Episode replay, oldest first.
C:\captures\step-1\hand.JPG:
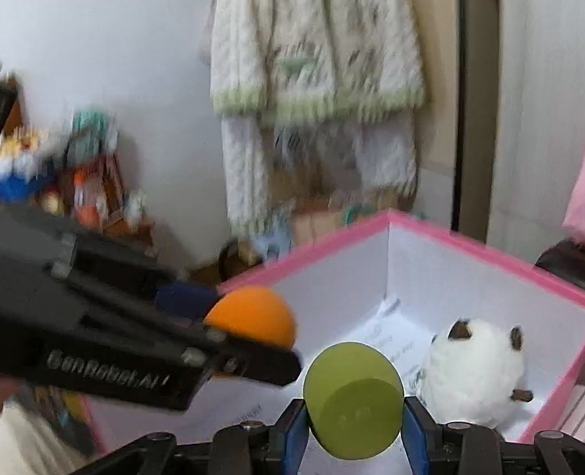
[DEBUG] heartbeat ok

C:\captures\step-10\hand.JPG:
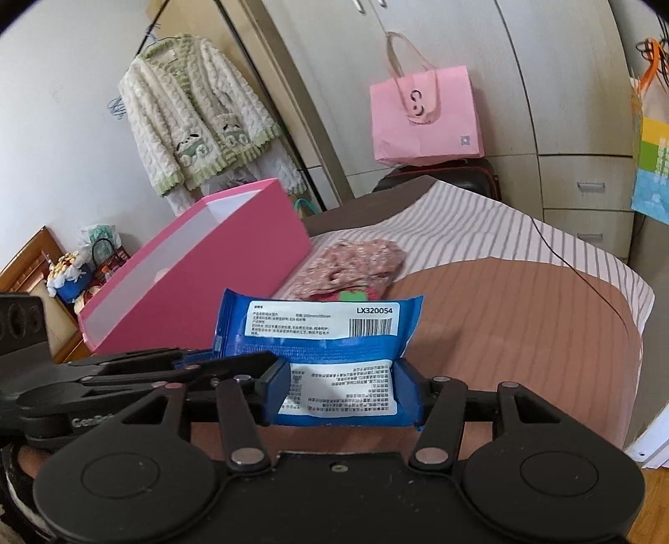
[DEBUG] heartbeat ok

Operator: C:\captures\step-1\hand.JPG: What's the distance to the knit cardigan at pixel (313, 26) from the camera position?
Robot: Approximately 92.7 centimeters.
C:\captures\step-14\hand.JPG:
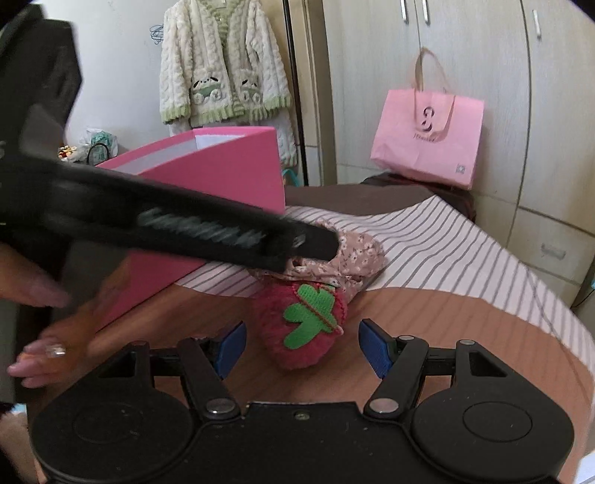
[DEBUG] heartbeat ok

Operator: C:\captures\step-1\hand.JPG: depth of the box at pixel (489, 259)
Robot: Roughly 29.4 centimeters.
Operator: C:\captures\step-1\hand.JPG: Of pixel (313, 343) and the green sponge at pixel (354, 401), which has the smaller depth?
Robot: The green sponge at pixel (354, 401), I think.
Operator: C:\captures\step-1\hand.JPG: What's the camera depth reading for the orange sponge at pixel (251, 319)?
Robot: Looks like 18.3 centimeters.
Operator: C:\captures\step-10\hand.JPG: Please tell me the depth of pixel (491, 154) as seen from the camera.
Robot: Maybe 80.2 centimeters.
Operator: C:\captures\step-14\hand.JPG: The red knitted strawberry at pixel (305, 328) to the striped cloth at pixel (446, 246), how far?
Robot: About 20.8 centimeters.
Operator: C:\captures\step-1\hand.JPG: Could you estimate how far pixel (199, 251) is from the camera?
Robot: 169.7 centimeters.
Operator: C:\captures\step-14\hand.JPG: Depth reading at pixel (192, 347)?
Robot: That's 8.9 centimeters.
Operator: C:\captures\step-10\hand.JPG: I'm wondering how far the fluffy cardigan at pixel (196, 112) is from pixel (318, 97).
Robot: The distance is about 47.6 centimeters.
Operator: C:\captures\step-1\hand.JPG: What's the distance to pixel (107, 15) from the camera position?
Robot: Approximately 120.6 centimeters.
